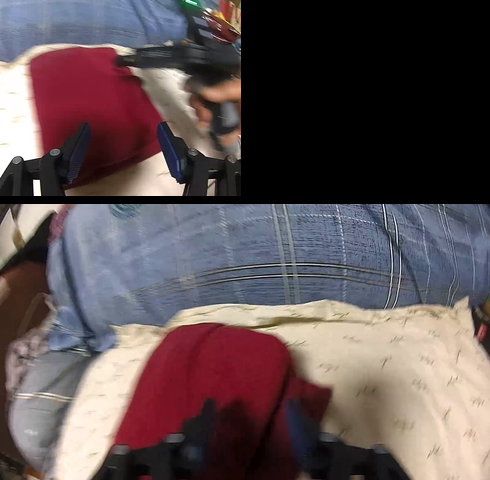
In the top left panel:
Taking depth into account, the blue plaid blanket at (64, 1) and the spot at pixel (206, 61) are 37.1 cm apart.
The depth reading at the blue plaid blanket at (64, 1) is 29.4 cm.
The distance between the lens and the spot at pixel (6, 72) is 26.6 cm.
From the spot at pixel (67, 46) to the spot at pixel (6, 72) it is 19.0 cm.
